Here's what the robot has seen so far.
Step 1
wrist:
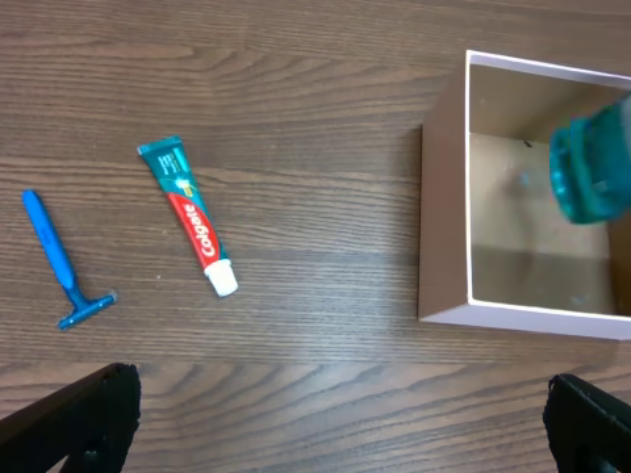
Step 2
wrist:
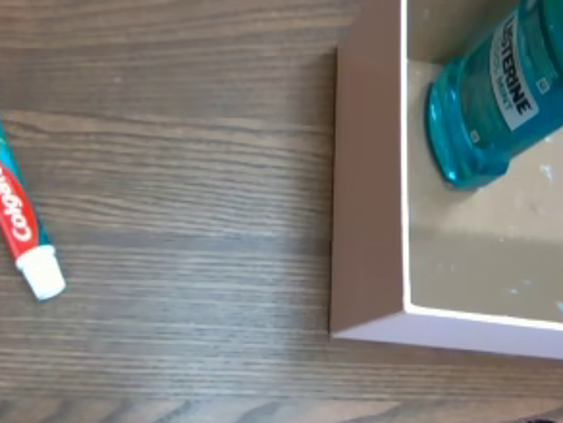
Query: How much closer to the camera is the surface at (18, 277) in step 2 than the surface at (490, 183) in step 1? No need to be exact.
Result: 63 mm.
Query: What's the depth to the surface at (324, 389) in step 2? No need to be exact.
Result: 345 mm.
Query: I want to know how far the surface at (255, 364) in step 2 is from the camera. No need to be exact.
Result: 339 mm.
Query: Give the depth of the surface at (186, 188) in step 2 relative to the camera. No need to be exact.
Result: 358 mm.
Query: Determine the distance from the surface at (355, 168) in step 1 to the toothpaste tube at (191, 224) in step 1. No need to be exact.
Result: 148 mm.
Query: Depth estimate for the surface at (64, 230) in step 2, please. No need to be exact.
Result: 334 mm.
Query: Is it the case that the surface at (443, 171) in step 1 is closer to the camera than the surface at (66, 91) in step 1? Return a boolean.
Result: True
